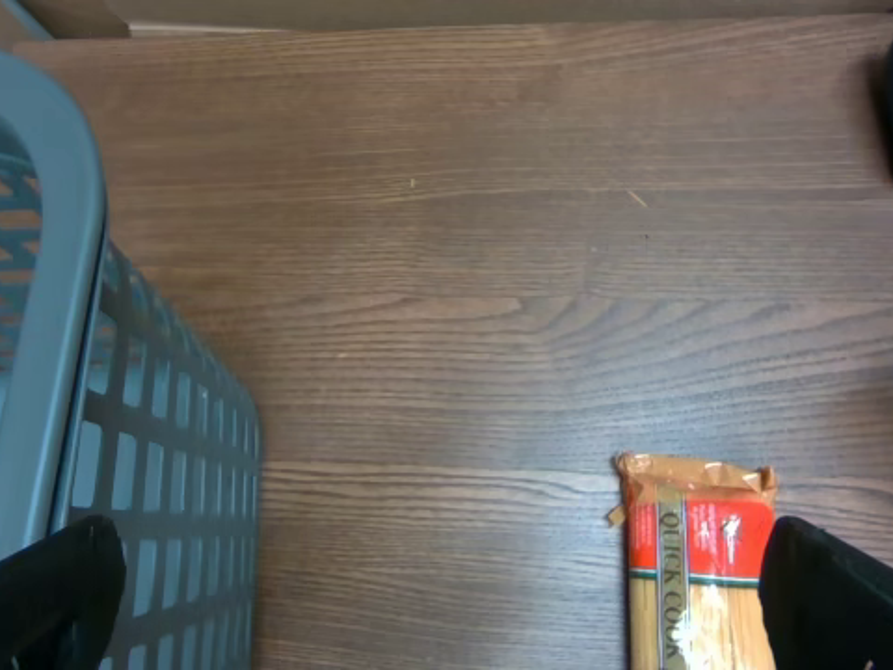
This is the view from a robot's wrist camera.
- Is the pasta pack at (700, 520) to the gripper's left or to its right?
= right
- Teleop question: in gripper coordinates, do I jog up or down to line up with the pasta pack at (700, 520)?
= down
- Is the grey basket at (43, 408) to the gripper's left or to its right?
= left
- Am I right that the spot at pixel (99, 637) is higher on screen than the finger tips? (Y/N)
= N
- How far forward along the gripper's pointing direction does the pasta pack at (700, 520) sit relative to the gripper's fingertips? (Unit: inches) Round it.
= 8
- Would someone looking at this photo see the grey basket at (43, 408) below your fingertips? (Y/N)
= N
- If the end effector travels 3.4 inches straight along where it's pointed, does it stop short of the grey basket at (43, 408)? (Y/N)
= N
